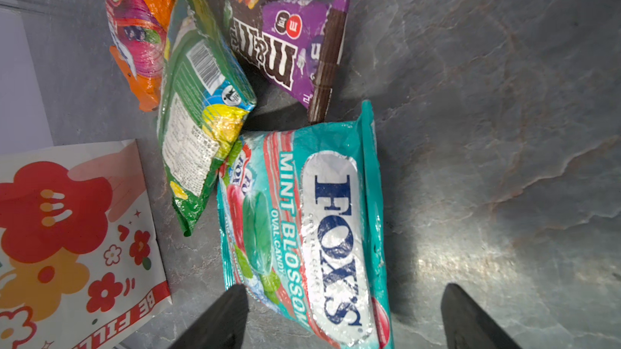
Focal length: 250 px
Input: Reading the photo row by row from the bottom, which of the green packet @ (207,94) or the purple packet @ (283,33) would you reach first?
Output: the green packet
Input: Rejecting the object shown higher in the frame, which of the purple packet @ (283,33) or the teal packet @ (300,191) would be chosen?
Output: the teal packet
